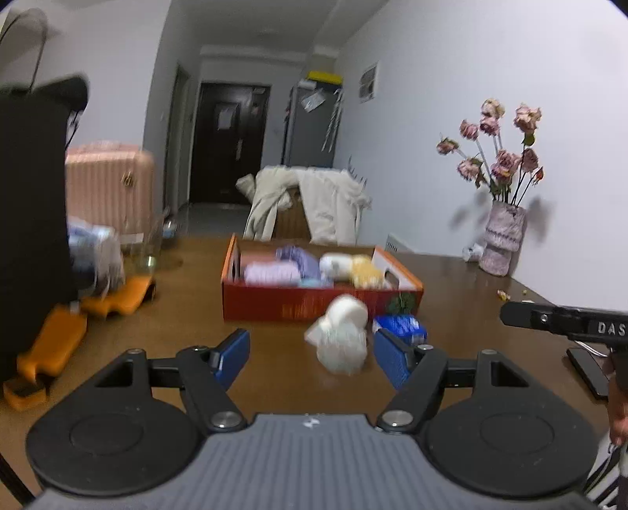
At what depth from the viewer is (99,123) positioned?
2069 mm

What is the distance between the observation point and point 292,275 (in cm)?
52.8

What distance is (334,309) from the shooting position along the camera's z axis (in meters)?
0.418

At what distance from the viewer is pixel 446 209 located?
1277 millimetres

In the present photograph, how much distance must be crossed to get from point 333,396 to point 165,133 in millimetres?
3659

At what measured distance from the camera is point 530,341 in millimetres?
462

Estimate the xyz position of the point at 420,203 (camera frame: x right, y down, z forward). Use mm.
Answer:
(586, -316, 1494)

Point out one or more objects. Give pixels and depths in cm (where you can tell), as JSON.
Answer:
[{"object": "phone", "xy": [589, 373]}, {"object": "vase", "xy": [502, 239], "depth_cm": 80.1}, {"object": "yellow roll", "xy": [365, 271], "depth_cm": 58.0}, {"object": "white roll", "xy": [336, 265], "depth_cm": 59.3}]

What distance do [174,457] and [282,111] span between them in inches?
199.35

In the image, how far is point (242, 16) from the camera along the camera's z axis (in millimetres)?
2533

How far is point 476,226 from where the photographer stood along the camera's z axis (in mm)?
1072

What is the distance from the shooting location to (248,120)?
14.365ft

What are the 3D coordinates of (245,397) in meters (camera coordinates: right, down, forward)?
(-0.076, 0.152, 0.297)

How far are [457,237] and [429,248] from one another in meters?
0.232

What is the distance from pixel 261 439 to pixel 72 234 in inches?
24.05

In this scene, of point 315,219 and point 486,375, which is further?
point 315,219

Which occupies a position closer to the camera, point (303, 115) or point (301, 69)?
point (303, 115)

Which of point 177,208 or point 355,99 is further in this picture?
point 177,208
